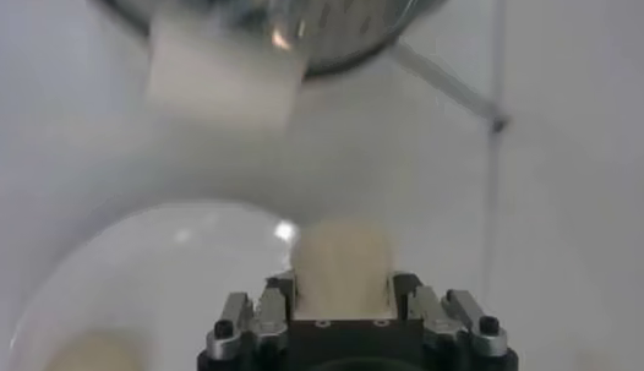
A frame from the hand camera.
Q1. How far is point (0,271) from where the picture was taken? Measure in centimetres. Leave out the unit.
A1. 34.2

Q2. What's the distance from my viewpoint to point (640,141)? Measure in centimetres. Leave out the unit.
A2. 62.8

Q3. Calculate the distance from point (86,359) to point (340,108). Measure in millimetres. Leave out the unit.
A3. 348

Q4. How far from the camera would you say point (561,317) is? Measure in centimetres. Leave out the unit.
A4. 54.9

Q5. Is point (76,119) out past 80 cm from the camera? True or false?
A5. False

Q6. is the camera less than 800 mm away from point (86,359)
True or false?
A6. True

